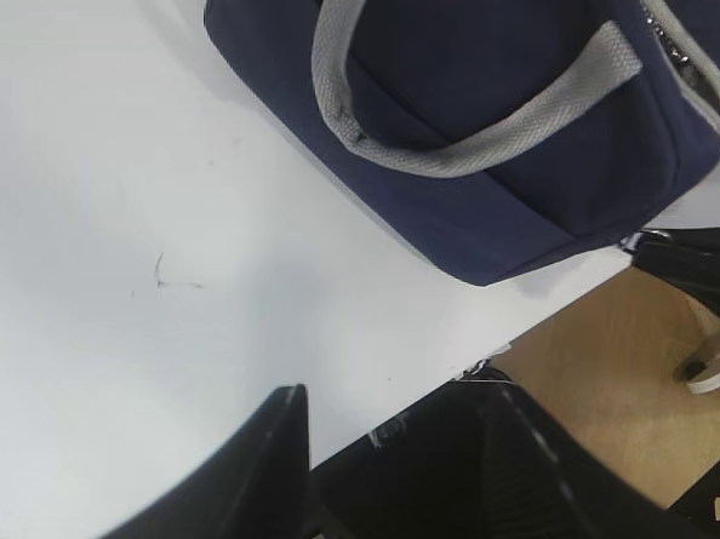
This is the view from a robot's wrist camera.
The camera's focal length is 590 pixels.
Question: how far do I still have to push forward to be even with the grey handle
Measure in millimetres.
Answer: 121

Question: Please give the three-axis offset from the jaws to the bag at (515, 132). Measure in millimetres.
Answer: 47 to the right, 42 up and 142 forward

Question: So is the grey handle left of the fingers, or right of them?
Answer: right

